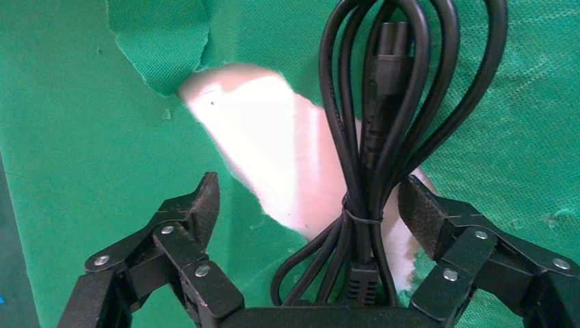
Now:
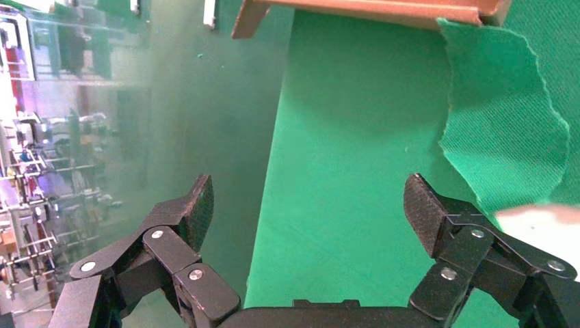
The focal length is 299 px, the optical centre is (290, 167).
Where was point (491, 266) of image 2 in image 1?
on the gripper
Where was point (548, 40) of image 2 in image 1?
out of view
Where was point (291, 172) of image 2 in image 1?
[7, 116]
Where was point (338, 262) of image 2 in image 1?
[87, 211]
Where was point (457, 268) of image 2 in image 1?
on the gripper
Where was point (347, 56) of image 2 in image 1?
out of view
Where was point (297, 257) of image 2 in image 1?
[51, 222]
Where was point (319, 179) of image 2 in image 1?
[35, 116]
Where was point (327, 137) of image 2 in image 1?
[22, 58]
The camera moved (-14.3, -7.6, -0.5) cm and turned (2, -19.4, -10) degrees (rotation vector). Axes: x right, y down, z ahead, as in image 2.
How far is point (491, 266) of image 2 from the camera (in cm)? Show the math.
In image 1: it moves with the camera, so can't triangulate
Depth by eye ≈ 9.9 cm
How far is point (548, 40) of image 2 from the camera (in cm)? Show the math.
In image 1: out of view, so can't triangulate
Depth by eye ≈ 17.7 cm
